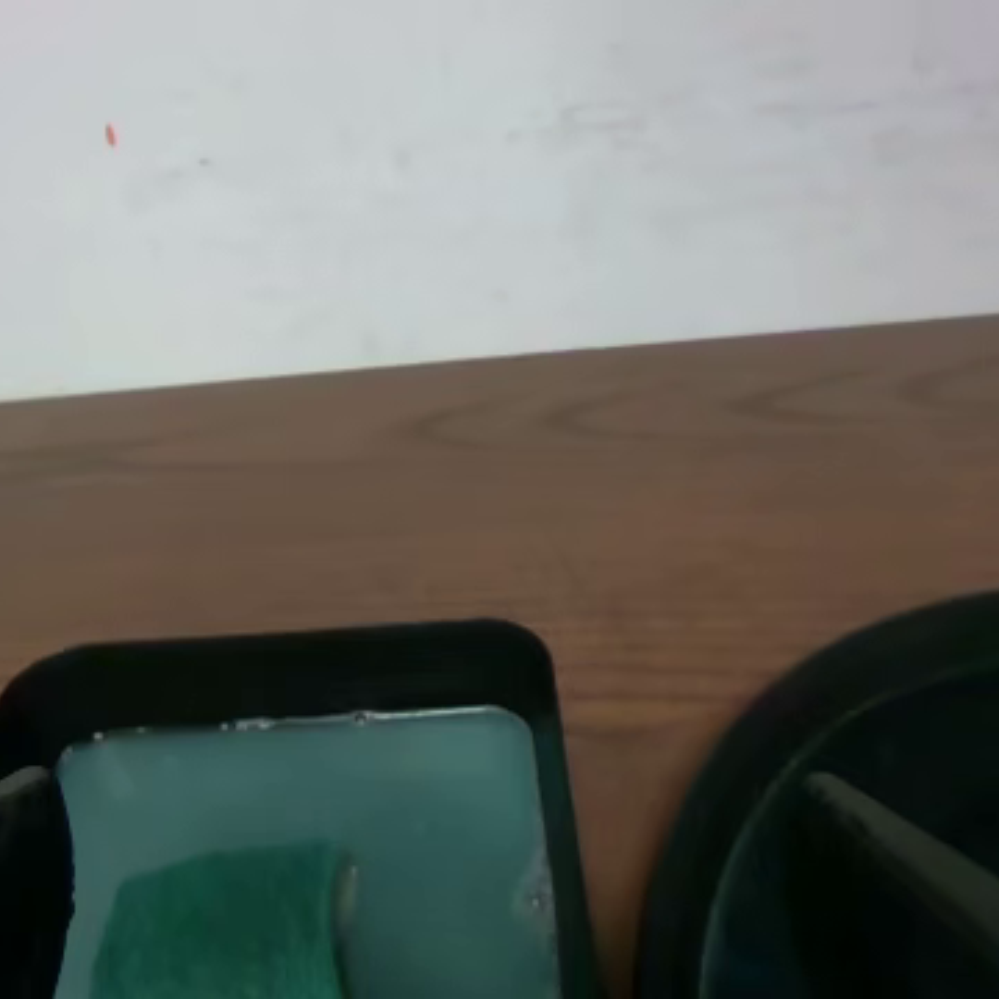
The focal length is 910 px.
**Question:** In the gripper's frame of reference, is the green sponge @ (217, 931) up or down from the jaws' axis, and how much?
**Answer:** 0.133 metres down.

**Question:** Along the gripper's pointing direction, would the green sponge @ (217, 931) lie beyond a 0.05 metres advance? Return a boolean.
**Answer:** True

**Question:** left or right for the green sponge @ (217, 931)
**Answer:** Left.

